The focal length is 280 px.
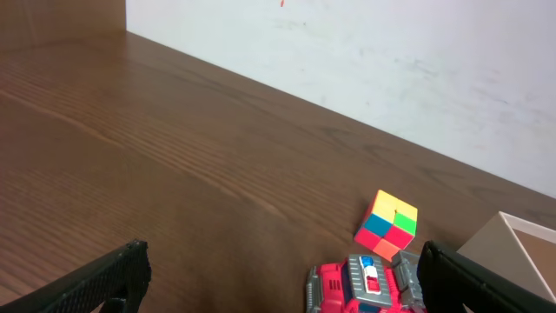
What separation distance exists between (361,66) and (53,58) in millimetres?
549

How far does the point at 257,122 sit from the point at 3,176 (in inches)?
12.76

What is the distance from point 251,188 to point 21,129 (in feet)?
0.913

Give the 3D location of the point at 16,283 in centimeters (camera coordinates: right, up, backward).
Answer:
(-19.4, -9.3, -20.6)

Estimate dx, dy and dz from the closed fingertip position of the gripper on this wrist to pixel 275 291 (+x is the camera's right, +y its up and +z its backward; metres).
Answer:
(-0.003, -0.088, -0.161)

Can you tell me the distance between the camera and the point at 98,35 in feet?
1.941

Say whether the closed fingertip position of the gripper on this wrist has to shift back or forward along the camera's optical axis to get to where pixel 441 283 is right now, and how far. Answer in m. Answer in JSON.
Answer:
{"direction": "back", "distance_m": 0.017}

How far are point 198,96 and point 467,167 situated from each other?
1.796ft

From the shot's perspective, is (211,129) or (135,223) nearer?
(135,223)

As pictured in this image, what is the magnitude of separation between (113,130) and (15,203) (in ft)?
0.458

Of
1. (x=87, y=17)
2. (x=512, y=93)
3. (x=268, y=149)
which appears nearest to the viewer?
(x=268, y=149)

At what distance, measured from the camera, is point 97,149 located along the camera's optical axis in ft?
1.095

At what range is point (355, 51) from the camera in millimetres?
540

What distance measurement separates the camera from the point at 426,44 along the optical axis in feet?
1.641

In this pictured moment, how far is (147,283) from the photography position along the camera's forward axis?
0.321ft

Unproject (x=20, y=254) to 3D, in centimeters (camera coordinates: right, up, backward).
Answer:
(-20.6, -7.7, -22.2)

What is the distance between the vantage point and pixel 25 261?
219 mm

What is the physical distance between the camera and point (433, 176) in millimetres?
502

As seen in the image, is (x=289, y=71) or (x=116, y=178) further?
(x=289, y=71)

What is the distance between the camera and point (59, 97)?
1.285 feet

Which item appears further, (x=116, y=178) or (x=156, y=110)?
(x=156, y=110)

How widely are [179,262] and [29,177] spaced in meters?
0.177

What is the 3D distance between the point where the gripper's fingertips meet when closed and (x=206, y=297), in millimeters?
174

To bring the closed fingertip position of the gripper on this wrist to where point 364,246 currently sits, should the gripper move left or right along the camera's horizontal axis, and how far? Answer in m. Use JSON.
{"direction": "right", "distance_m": 0.099}

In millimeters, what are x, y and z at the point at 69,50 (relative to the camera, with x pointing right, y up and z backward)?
(-381, 193, -506)

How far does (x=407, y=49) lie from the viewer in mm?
512

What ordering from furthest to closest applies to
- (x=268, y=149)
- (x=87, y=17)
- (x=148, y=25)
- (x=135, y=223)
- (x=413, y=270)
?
(x=148, y=25) → (x=87, y=17) → (x=268, y=149) → (x=135, y=223) → (x=413, y=270)
